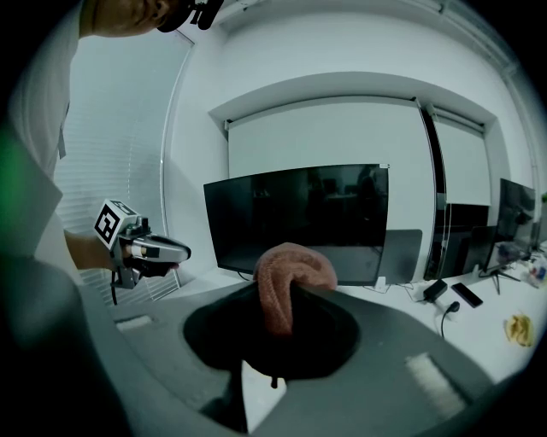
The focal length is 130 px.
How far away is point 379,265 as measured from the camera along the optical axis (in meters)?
0.318

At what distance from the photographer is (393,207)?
0.537m

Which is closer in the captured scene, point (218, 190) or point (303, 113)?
point (218, 190)

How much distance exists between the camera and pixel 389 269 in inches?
15.77

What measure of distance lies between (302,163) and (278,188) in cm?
38.2

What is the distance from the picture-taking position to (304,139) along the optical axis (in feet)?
2.115

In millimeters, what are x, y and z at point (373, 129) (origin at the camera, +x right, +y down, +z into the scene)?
(526, -472, 512)

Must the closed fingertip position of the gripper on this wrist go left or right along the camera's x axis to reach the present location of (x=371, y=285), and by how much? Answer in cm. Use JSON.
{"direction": "right", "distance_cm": 32.6}

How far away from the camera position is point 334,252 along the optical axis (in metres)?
0.361

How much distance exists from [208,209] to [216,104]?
2.370 ft

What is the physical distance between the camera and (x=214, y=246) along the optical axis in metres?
0.525

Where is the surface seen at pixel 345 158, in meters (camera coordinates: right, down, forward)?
(0.369, -0.307, 0.589)

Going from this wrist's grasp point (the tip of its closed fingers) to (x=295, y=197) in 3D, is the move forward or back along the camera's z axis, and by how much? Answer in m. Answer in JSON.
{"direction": "forward", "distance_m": 0.263}

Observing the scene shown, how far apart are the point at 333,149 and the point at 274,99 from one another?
1.547 feet

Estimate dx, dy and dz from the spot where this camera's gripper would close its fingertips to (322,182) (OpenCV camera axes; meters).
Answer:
(0.138, -0.149, 0.229)

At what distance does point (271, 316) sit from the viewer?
85mm

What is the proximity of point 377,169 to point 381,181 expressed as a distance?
0.111 ft

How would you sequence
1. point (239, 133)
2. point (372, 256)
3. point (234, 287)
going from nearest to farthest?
point (234, 287)
point (372, 256)
point (239, 133)

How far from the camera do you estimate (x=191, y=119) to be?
0.573 m

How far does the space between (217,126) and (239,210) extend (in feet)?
2.516

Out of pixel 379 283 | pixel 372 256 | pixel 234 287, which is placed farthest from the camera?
pixel 379 283

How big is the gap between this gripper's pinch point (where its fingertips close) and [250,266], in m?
0.405

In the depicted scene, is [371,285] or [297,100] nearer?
[371,285]

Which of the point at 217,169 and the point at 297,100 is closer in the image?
the point at 297,100

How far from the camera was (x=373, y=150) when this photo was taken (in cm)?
53.2

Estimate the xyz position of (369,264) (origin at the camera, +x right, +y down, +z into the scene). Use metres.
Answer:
(0.289, 0.144, 0.329)

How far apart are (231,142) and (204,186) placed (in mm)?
519
